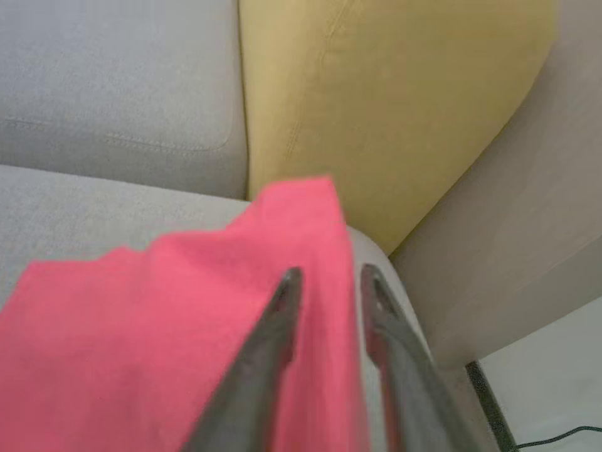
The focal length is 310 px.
What distance is pixel (423, 186) from the camera at in cm? The distance between the lens and pixel (423, 186) is 47.0 cm.
Let me know the depth of the garment at (144, 314). (Unit: cm) The camera sees the garment at (144, 314) at a depth of 18.3 cm.
Need to know the nearer one: pixel (537, 150) or pixel (255, 69). Of pixel (537, 150) and pixel (255, 69), the camera is closer to pixel (537, 150).
what is distance of pixel (136, 57) to the camera
(Unit: cm) Measured from the camera, pixel (136, 57) is 49.9 cm away.
Camera-to-pixel (562, 116) range in cm? Pixel (562, 116) sits 35.9 cm from the camera.
How far into the scene is pixel (229, 37), counting from the camera in cm? The estimated depth of pixel (229, 37) from the camera is 71.2 cm.
How far is it from pixel (45, 221) over to the garment at (144, 314) in cm? Straight-line distance, pixel (45, 221) to the garment at (144, 314): 14.2 cm.
